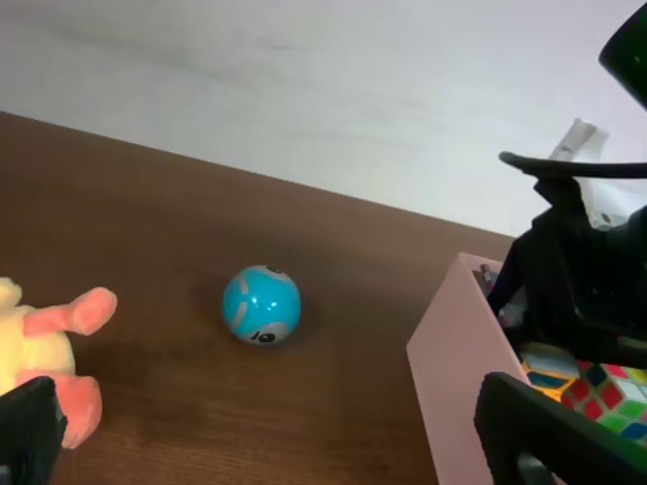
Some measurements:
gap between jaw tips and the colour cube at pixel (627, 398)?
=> approximately 328 millimeters
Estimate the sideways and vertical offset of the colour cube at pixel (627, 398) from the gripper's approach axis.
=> right 245 millimeters, then down 156 millimeters
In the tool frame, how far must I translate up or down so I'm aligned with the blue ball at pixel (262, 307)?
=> down 105 millimeters
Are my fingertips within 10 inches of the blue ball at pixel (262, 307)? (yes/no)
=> yes
